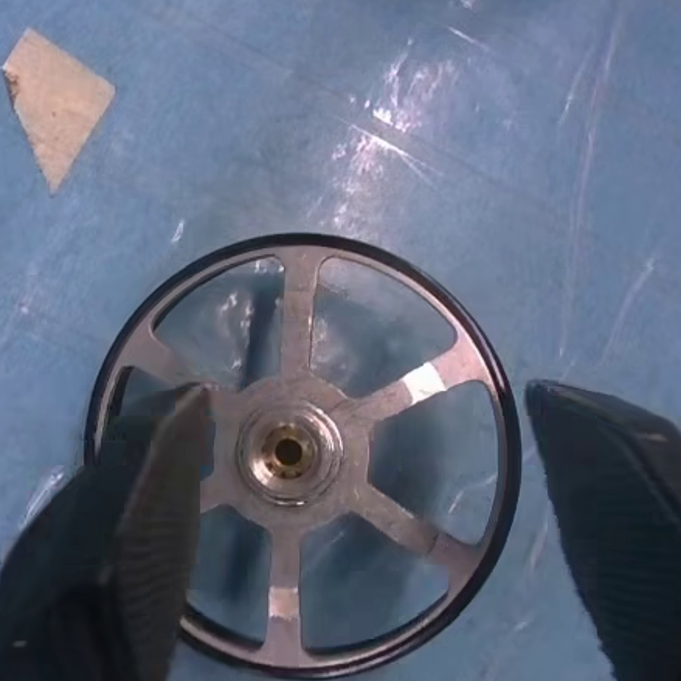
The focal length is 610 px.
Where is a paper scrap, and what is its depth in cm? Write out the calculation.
Location: (59, 100)
Endpoints: (8, 86), (87, 140)
Size in pixels = √((87 − 8)² + (140 − 86)²) = 96 px
True size ≈ 2.2 cm
Depth = focal length × true size ÷ size in pixels = 610 × 2.2 ÷ 96 = 14.0 cm
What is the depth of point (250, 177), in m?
0.14
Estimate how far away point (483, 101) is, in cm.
15.5
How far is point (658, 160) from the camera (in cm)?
16.2
